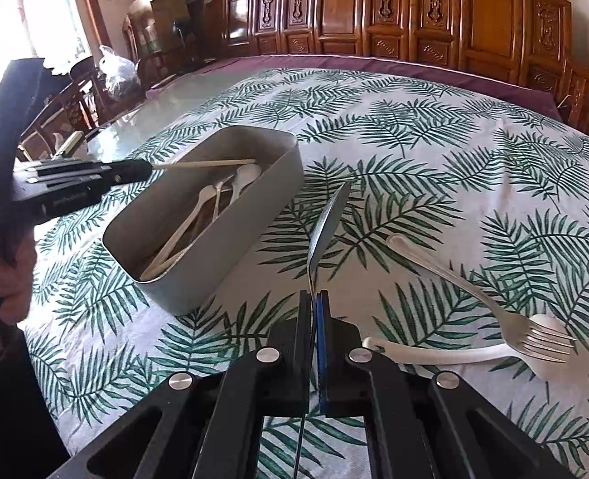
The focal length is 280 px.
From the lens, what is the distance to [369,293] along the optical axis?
20.5 cm

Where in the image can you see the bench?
(492, 8)

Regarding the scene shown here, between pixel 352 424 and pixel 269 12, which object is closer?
pixel 352 424

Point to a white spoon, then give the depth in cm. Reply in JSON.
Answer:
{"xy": [446, 352], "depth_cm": 16.0}

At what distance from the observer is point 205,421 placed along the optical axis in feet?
0.218

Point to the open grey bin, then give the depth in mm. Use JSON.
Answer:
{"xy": [242, 225], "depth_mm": 235}

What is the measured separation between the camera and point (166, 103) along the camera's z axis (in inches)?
26.34

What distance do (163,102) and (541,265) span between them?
2.974 feet

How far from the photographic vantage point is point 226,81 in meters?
0.675

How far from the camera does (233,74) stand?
722mm

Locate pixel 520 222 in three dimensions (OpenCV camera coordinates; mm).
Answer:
(226, -16, 213)

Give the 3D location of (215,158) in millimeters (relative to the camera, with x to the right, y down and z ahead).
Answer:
(-98, -98, 325)

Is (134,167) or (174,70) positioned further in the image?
(174,70)

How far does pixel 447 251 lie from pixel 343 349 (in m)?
0.173

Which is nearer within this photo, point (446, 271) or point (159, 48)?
point (446, 271)

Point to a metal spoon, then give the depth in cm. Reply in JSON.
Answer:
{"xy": [327, 225], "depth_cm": 14.7}

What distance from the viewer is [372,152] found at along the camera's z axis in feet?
1.060

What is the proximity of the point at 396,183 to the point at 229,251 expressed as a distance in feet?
0.598

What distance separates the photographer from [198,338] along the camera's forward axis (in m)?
0.205

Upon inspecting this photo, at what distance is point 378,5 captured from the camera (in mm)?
860

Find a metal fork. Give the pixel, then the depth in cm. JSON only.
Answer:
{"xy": [496, 311], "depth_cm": 15.7}

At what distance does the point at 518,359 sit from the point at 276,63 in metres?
1.367
